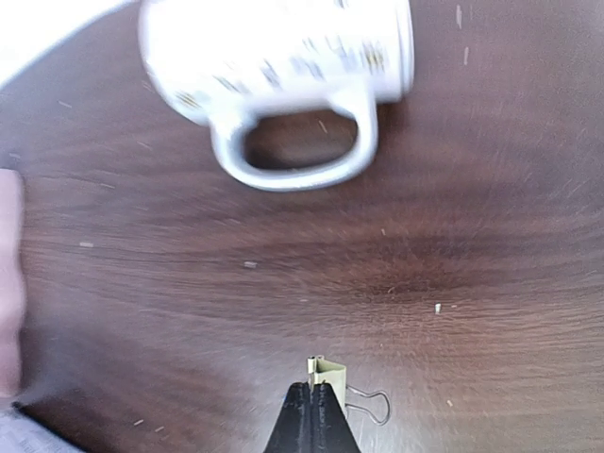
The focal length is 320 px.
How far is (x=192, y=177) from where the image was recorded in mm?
203

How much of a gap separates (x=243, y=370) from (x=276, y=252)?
0.074 m

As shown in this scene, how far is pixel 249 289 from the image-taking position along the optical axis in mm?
181

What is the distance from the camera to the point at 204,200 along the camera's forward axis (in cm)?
19.8

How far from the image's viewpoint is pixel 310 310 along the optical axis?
0.557 feet

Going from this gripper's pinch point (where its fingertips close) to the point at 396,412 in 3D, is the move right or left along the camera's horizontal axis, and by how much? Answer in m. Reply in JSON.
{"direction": "right", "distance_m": 0.047}

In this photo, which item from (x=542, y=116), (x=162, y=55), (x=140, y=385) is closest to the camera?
(x=162, y=55)

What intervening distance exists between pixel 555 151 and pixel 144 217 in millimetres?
271

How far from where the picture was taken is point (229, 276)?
0.185 meters

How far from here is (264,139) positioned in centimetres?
19.2

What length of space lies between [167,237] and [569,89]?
0.931 feet

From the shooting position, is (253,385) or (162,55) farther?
(253,385)

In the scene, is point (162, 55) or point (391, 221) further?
point (391, 221)

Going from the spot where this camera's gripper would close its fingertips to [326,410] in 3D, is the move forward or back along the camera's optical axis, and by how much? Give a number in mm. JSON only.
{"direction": "back", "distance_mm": 19}

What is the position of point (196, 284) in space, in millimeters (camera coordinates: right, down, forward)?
(-69, 38, 191)

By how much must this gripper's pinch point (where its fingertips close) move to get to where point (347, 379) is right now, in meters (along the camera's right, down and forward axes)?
(0.021, 0.029, 0.066)

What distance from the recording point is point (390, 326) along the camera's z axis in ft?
0.516

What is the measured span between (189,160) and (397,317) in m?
0.164

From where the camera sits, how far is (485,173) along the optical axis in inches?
6.06

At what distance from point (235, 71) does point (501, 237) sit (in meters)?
0.154

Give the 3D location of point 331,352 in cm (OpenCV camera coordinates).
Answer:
(1.4, 6.9, 16.3)

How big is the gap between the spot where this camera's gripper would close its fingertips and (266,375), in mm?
89

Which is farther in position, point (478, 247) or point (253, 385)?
point (253, 385)

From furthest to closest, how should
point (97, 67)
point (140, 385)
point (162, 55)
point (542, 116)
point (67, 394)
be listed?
point (97, 67), point (67, 394), point (140, 385), point (542, 116), point (162, 55)

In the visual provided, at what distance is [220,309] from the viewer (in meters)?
0.184

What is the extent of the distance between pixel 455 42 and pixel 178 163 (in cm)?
20.2

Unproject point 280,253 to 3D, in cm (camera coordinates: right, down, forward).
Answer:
(-1.4, 1.6, 17.9)
